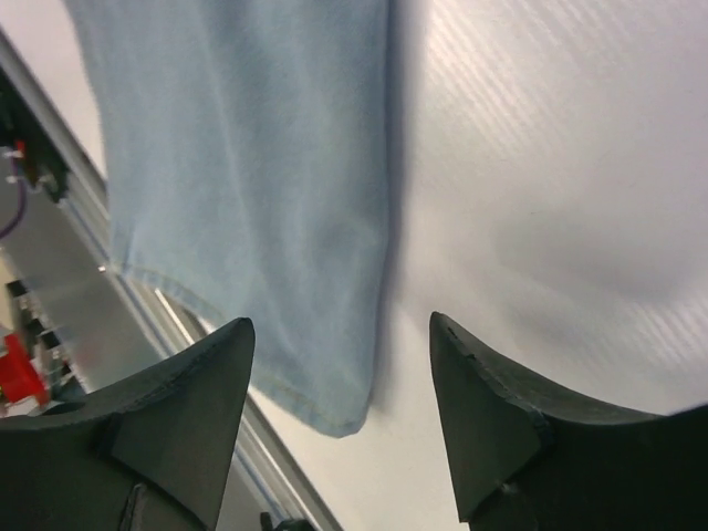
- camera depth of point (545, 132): 13.7 cm
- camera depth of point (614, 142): 12.6 cm
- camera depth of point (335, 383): 24.2 cm
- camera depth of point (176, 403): 8.5 cm
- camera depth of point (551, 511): 6.1 cm
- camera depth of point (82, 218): 46.8 cm
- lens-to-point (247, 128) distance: 20.8 cm
